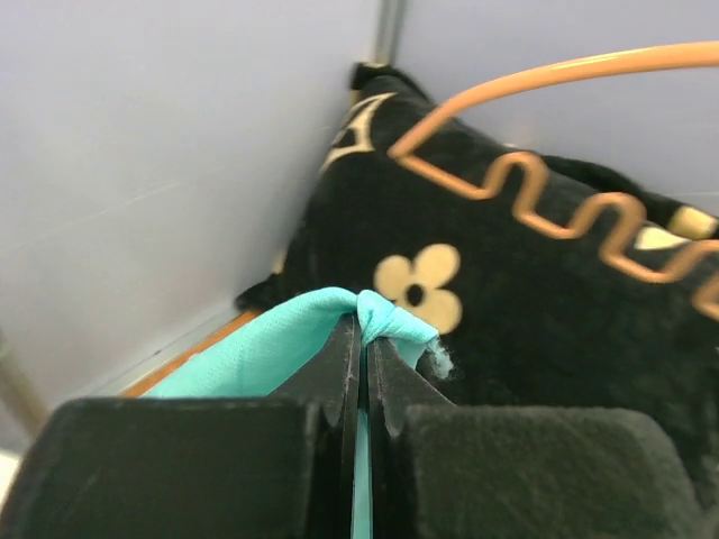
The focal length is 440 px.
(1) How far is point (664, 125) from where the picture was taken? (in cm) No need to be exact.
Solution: roughly 49 centimeters
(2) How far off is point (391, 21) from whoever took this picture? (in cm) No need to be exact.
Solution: roughly 61 centimeters
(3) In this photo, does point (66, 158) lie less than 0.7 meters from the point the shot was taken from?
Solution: yes
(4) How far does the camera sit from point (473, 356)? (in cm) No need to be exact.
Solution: roughly 44 centimeters
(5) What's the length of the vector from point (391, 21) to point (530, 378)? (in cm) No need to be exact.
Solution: roughly 51 centimeters
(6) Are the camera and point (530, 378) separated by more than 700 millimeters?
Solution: no
